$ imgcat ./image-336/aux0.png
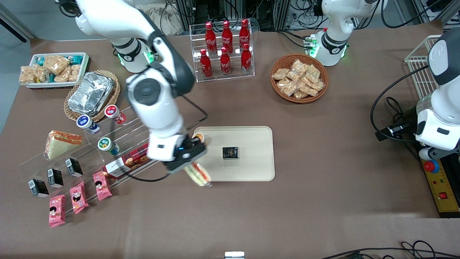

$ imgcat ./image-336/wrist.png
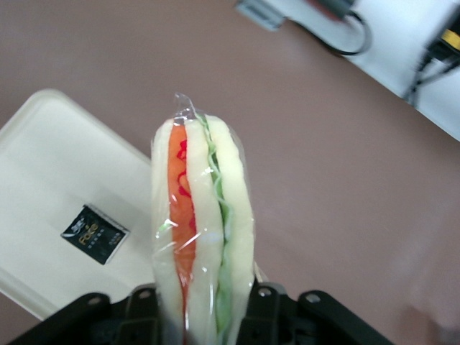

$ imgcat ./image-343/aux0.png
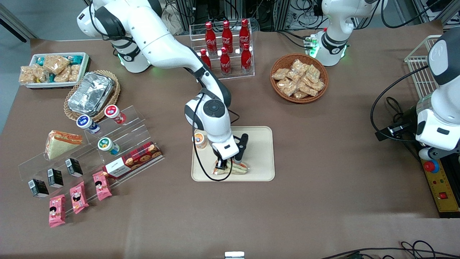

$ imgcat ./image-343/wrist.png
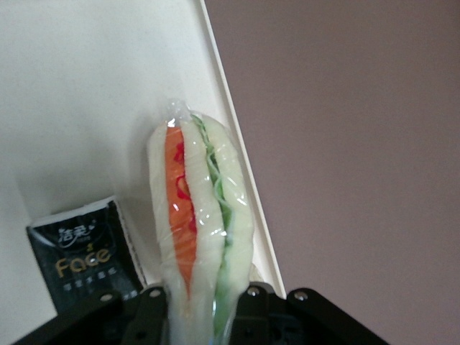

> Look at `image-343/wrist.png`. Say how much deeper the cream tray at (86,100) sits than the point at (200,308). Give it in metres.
It's 0.091 m farther away.
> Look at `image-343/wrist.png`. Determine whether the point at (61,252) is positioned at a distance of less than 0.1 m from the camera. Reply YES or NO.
NO.
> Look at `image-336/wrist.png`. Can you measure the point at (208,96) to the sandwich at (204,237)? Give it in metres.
Just about 0.346 m.
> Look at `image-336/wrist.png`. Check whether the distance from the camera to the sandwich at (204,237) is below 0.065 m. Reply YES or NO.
NO.
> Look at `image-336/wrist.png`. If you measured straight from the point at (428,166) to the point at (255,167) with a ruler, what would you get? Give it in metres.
About 0.298 m apart.
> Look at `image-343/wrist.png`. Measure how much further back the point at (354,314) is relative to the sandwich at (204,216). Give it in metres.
Around 0.141 m, I think.
